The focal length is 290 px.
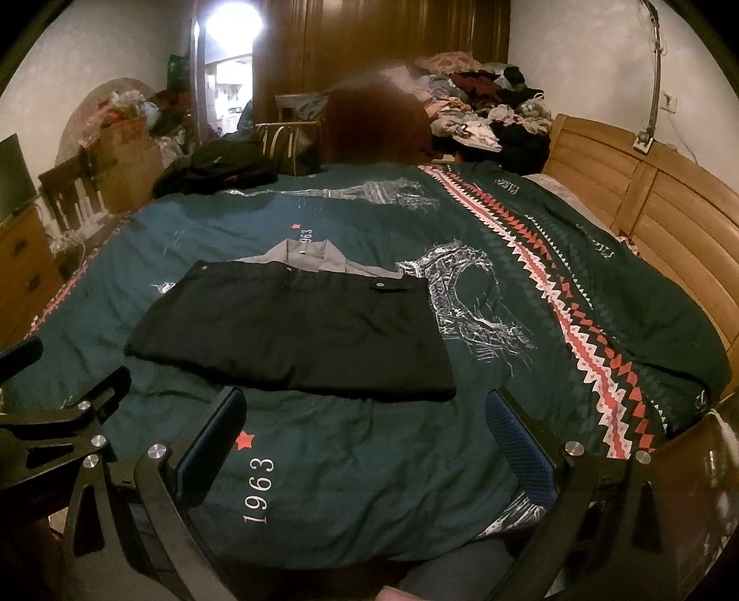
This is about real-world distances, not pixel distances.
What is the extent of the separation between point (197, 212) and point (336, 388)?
789mm

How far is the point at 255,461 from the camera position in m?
0.28

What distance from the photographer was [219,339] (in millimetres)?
388

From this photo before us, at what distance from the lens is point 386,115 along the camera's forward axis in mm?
1278

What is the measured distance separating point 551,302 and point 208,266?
72.9cm

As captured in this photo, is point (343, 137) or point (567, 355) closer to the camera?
point (567, 355)

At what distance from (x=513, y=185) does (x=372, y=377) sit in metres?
1.05

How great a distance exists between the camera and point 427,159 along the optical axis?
4.554ft

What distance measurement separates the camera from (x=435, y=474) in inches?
11.18

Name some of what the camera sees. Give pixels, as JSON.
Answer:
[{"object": "wooden headboard", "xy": [647, 204]}]

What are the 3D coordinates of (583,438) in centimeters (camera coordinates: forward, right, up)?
(28.5, 30.4, -18.1)

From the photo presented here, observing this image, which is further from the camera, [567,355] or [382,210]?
[382,210]

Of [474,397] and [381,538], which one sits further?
[474,397]

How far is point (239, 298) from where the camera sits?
1.511ft

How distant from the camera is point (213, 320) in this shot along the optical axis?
418 millimetres

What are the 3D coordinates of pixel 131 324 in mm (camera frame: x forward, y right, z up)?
(401, -446, -29)

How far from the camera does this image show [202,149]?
89.0 centimetres

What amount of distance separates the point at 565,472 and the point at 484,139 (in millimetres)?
1598
